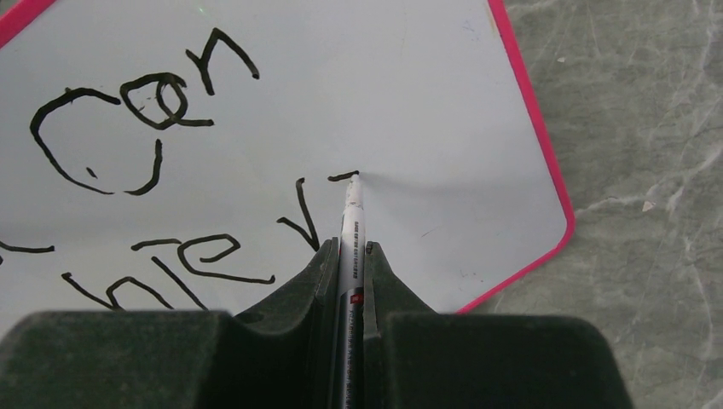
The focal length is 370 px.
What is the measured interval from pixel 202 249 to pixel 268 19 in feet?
0.380

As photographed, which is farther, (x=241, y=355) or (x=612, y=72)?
(x=612, y=72)

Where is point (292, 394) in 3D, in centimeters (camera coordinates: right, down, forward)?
(-1.3, 3.4, 6.5)

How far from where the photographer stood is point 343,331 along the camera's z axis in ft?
0.332

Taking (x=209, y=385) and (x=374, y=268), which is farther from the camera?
(x=374, y=268)

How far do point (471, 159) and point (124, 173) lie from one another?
6.57 inches

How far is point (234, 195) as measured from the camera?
0.178 meters

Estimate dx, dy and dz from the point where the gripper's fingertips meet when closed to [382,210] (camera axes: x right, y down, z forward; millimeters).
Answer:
(13, -15, 52)

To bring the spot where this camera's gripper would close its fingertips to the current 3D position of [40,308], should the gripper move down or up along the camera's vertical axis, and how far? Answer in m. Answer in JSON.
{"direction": "down", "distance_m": 0.036}

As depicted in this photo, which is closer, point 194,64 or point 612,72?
point 194,64

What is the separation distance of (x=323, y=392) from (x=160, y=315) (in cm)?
6.1

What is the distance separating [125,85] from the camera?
5.77 inches

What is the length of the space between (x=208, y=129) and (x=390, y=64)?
3.33 inches

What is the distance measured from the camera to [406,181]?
0.193 meters

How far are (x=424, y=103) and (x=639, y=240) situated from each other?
217mm

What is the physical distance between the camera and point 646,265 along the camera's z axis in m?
0.270

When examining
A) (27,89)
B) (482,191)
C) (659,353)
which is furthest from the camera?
(659,353)

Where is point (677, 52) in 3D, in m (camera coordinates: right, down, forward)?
(0.242, -0.118, 0.287)

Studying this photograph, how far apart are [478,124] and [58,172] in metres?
0.192

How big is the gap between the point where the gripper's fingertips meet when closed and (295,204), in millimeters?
50

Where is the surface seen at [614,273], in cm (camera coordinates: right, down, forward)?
(18.4, 5.2, 27.4)

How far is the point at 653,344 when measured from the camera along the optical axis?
0.262 m

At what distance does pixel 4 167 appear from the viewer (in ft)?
0.496

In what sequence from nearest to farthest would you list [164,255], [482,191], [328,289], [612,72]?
[328,289]
[164,255]
[482,191]
[612,72]

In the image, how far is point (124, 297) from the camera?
196mm

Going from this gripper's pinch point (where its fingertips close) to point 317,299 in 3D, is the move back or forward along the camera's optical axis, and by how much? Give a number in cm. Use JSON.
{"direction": "back", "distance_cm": 6.1}

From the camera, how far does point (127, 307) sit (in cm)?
19.9
